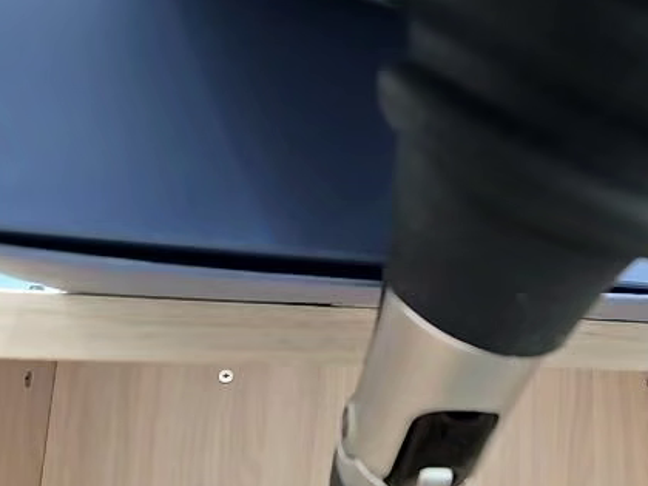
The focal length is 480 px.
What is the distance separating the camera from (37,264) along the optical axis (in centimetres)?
9.5

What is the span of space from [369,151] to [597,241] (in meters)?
0.043

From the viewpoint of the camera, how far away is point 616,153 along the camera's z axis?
0.056 meters

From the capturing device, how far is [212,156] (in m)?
0.084

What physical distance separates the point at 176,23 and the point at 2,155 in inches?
1.29

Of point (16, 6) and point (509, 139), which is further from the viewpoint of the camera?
point (16, 6)

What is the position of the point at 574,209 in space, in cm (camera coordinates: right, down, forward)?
(3.2, -0.4, 5.8)

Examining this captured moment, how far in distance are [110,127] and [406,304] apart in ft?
0.174

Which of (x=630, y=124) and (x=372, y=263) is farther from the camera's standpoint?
(x=372, y=263)

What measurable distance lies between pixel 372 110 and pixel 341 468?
0.236 ft

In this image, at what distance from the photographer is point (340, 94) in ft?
0.295

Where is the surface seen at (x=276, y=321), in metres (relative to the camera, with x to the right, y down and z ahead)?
(-0.013, 0.023, 0.143)

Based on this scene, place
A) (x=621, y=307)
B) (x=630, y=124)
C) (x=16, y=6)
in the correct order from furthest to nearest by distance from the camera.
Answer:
(x=621, y=307)
(x=16, y=6)
(x=630, y=124)

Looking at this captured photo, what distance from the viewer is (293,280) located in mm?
100

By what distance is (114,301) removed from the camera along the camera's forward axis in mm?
141

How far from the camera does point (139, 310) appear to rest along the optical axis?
141 mm

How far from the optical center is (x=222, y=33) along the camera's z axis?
0.289 feet

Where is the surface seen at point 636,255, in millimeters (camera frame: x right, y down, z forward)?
(45, 2, 64)

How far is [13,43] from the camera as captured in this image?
8.1cm

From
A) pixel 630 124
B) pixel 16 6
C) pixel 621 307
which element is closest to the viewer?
pixel 630 124

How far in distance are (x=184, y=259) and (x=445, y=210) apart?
0.152 feet

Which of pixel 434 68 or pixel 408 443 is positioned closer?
pixel 434 68
